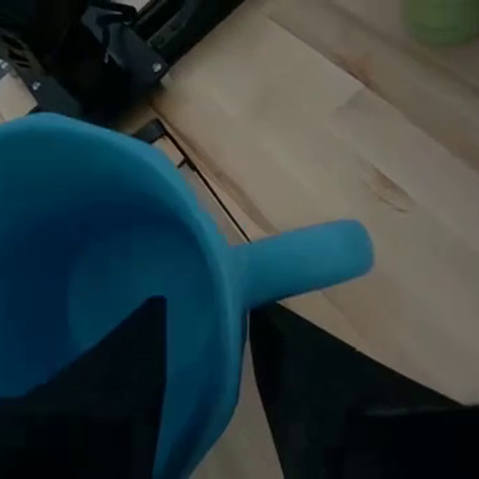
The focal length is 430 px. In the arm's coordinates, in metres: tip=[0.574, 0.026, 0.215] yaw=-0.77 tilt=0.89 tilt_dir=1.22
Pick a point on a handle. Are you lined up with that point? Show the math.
Handle: pixel (308, 256)
Spot straight below the gripper: (338, 395)
Error right in the image ≈ 0.025 m (as if seen from straight overhead; perspective puts the point's pixel left of the landing spot)
Error up in the image ≈ 0.009 m
Image right, in the arm's axes = (cos(yaw), sin(yaw)) = (cos(-0.77), sin(-0.77)) = (0.718, -0.696)
Image up, in the arm's axes = (-sin(yaw), cos(yaw)) = (0.696, 0.718)
Move = error right * image right + error up * image up = 0.025 * (0.718, -0.696) + 0.009 * (0.696, 0.718) = (0.024, -0.011) m
Target = tip + move = (0.574, 0.026) + (0.024, -0.011) = (0.598, 0.015) m
Length of the move = sqrt(0.024^2 + (-0.011)^2) = 0.026 m
Lined up (within 0.02 m)? 0.026 >= 0.02, so no
